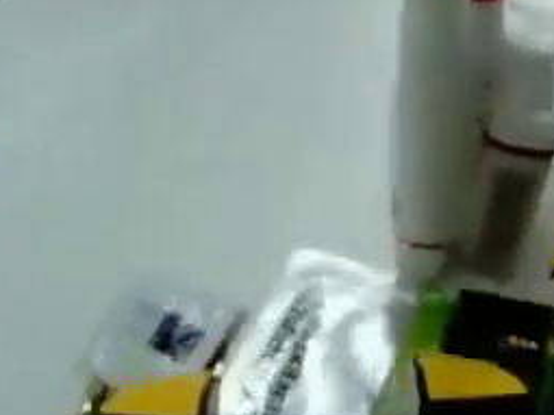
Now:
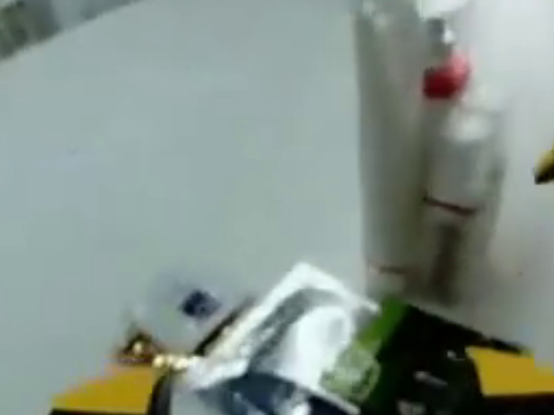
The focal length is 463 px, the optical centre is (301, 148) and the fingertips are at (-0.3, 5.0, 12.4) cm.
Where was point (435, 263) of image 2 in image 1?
[485, 229]
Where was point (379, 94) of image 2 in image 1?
out of view
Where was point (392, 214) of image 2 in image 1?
[436, 166]
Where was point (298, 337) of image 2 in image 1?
[322, 359]
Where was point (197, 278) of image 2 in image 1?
[167, 296]
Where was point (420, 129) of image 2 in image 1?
[479, 42]
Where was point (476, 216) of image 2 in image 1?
[549, 161]
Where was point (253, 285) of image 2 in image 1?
[242, 295]
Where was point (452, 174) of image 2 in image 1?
[521, 105]
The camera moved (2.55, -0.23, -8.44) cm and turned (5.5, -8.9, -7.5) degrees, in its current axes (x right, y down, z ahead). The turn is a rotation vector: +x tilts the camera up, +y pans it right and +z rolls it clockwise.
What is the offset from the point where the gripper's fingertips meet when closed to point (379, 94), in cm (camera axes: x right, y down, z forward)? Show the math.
Match in image 1: out of view, so can't triangulate
Estimated depth ≈ 19.3 cm
Right of the camera = (x - centre x) · depth / focal length = (379 - 301) · 19.3 / 463 = 3.3 cm
Down from the camera = (y - centre y) · depth / focal length = (94 - 148) · 19.3 / 463 = -2.3 cm
From the fingertips = (right, down, depth) - fingertips = (3.3, -2.3, 19.3) - (-0.3, 5.0, 12.4) = (3.6, -7.3, 6.9) cm
If I closed now, would that point be between the fingertips? no
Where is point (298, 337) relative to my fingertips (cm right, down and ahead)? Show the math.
Match in image 1: (322, 359)
Lens distortion: noticeable, but triangulation still works here
Without the rotation = (322, 359) rotated by (-5.5, 8.9, 7.5) degrees = (365, 425)
Shift in y = 425 - 337 = 88 px
Pixels from centre = 425 - 148 = 277 px
Depth = (focal length · move down - pixels from centre · move ahead) / shift = (463 · (-0.23) - 277 · (-8.44)) / 88 = (-106.49 - (-2337.88)) / 88 = 2231.39 / 88 = 25.4 cm
Right of the camera ≈ -0.2 cm
Down from the camera ≈ 11.0 cm
From the fingertips = (right, down, depth) - fingertips = (-0.2, 11.0, 25.4) - (-0.3, 5.0, 12.4) = (0.1, 6.0, 13.0) cm
If I closed now, would that point be between the fingertips? no
